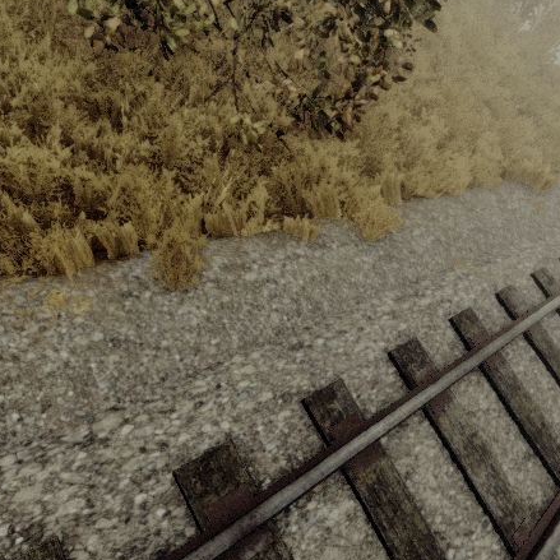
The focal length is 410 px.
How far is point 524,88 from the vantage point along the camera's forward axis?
9.41 m

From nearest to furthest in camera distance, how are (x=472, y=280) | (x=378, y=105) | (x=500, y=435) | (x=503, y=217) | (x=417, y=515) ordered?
(x=417, y=515) < (x=500, y=435) < (x=472, y=280) < (x=503, y=217) < (x=378, y=105)

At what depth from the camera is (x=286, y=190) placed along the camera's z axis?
507cm

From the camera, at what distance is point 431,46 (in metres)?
9.45

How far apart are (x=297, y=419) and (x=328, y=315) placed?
1.14 meters

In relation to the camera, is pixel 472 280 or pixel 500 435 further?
pixel 472 280

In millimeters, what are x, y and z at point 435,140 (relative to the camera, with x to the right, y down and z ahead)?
(2641, -2304, 6907)

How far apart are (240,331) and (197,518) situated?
4.68ft

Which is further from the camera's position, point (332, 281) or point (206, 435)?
point (332, 281)

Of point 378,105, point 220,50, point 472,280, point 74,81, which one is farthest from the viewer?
point 378,105

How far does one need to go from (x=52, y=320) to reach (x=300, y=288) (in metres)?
1.97

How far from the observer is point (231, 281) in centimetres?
360

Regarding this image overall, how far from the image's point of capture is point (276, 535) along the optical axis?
7.97 feet

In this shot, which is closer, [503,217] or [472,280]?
[472,280]

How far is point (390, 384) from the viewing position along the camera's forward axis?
3.47m

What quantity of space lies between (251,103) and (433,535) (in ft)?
15.4

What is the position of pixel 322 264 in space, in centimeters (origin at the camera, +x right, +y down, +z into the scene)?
(44, -14, 412)

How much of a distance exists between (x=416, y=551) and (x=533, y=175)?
7.01 meters

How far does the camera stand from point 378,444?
9.96 ft

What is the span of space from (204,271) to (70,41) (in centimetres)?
314

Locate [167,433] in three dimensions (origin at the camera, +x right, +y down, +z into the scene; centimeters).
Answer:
(-71, 99, 261)

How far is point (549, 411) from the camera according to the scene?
410 centimetres

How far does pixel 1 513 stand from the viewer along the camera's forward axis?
211 centimetres
